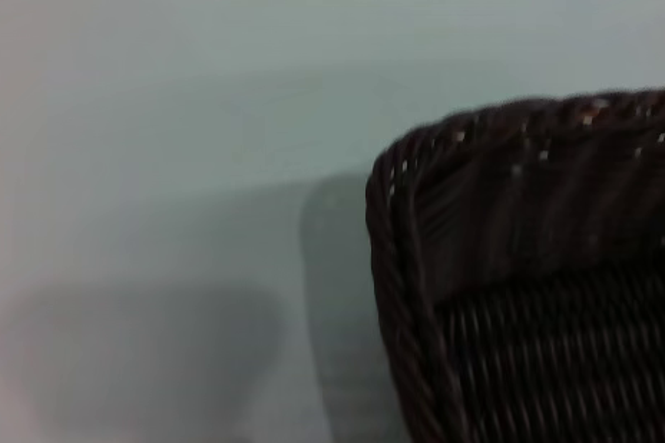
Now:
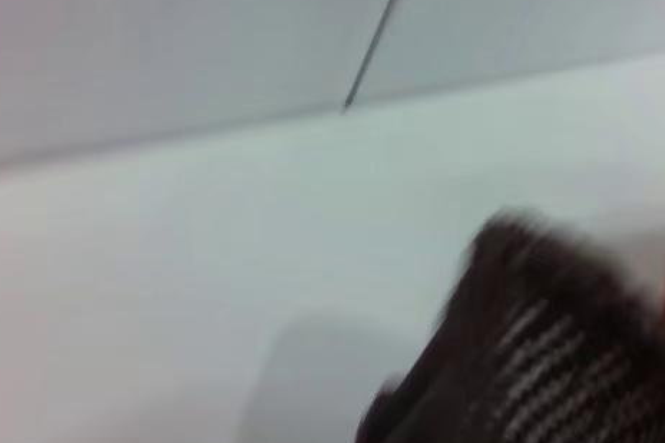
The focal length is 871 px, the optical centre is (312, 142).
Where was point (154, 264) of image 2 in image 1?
[381, 84]
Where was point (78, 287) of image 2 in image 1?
[310, 96]
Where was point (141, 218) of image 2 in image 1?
[373, 40]
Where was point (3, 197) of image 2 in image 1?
[250, 6]
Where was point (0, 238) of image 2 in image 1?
[245, 43]
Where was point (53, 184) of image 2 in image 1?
out of view
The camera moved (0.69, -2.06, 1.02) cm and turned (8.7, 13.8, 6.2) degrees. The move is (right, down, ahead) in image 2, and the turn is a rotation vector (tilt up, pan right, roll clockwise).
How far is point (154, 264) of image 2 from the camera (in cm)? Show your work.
Same point in image 1: (381, 84)
Lens distortion: small
Corrected for the turn = (381, 84) rotated by (-8.7, -13.8, -6.2) degrees = (170, 221)
Shift in y = 221 - 264 = -43 px
Pixels from centre = 221 - 142 = 79 px
Depth = (focal length * move down - pixels from centre * move ahead) / shift = (871 * (-2.06) - 79 * 1.02) / (-43) = (-1794.26 - 80.58) / (-43) = -1874.84 / (-43) = 43.6 cm
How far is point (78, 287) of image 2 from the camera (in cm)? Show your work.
Same point in image 1: (310, 96)
Lens distortion: small
Corrected for the turn = (310, 96) rotated by (-8.7, -13.8, -6.2) degrees = (98, 242)
Shift in y = 242 - 287 = -45 px
Pixels from centre = 242 - 142 = 100 px
Depth = (focal length * move down - pixels from centre * move ahead) / shift = (871 * (-2.06) - 100 * 1.02) / (-45) = (-1794.26 - 102) / (-45) = -1896.26 / (-45) = 42.1 cm
